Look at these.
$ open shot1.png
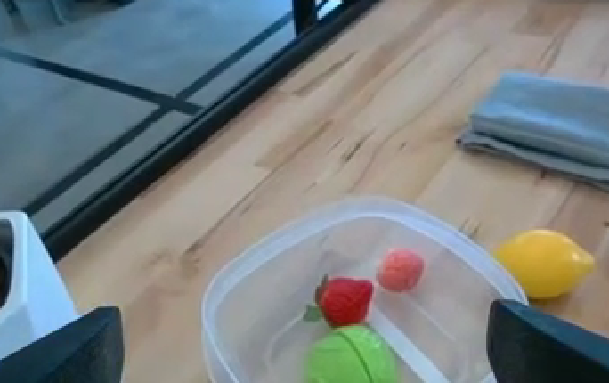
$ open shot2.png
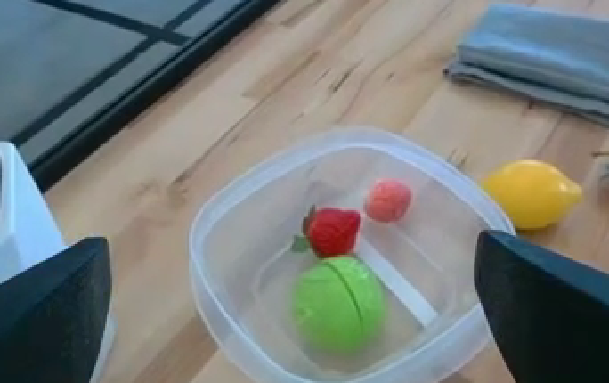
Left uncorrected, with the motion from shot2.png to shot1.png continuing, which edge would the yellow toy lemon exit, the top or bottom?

Bottom.

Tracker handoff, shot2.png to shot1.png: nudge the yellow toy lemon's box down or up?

Down.

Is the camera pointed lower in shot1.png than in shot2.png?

No.

